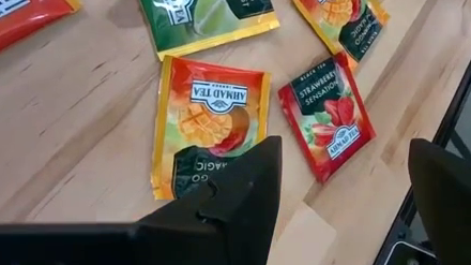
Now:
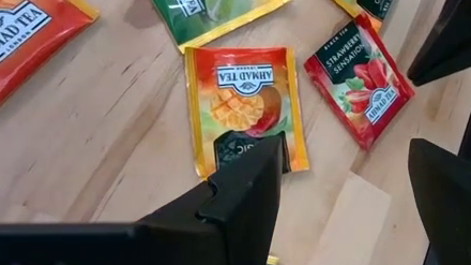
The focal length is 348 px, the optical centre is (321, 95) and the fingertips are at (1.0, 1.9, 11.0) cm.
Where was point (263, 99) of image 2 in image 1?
[232, 119]
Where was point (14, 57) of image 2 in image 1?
out of view
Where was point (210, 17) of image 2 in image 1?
[195, 30]
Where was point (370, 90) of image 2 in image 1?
[336, 126]
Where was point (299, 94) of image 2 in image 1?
[268, 119]
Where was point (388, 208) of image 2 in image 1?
[331, 242]
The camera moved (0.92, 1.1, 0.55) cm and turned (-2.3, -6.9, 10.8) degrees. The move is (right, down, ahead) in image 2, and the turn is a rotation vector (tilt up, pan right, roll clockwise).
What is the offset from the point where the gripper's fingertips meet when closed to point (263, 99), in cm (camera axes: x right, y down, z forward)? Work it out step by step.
Match in image 1: (232, 119)
Lens distortion: small
Corrected for the turn = (232, 119) rotated by (2.3, 6.9, -10.8) degrees = (280, 117)
Disparity in y = 117 − 99 = 18 px
Pixels from centre = 117 − 95 = 22 px
Depth = (focal length × move down − pixels from centre × move ahead) ÷ disparity = (348 × 1.1 − 22 × 0.55) ÷ 18 = (382.8 − 12.1) ÷ 18 = 370.7 ÷ 18 = 20.6 cm
Right of the camera = (x − centre x) × depth ÷ focal length = (263 − 321) × 20.6 ÷ 348 = -3.4 cm
Down from the camera = (y − centre y) × depth ÷ focal length = (99 − 95) × 20.6 ÷ 348 = 0.2 cm
From the fingertips = (right, down, depth) − fingertips = (-3.4, 0.2, 20.6) − (1.0, 1.9, 11.0) = (-4.4, -1.7, 9.6) cm
Between the fingers? no
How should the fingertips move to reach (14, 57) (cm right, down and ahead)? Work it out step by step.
Match in image 1: out of view, so can't triangulate
Depth ≈ 14.8 cm
Right of the camera = (x − centre x) × depth ÷ focal length = (14 − 321) × 14.8 ÷ 348 = -13.1 cm
Down from the camera = (y − centre y) × depth ÷ focal length = (57 − 95) × 14.8 ÷ 348 = -1.6 cm
From the fingertips = (right, down, depth) − fingertips = (-13.1, -1.6, 14.8) − (1.0, 1.9, 11.0) = (-14.1, -3.5, 3.8) cm
Between the fingers? no
